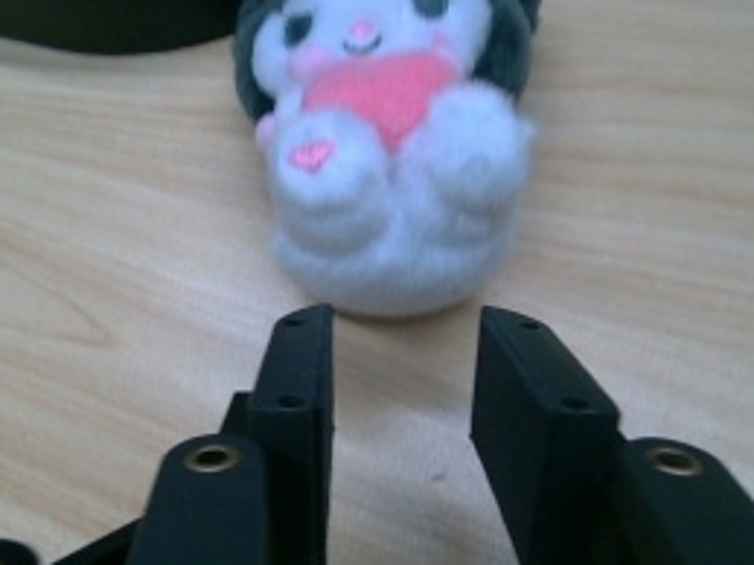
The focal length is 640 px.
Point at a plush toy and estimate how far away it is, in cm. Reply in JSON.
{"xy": [379, 68], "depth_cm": 13.1}
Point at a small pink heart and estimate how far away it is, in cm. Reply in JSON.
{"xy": [310, 155], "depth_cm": 11.3}
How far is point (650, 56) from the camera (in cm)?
19.8
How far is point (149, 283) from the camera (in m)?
0.165
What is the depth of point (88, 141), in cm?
19.7
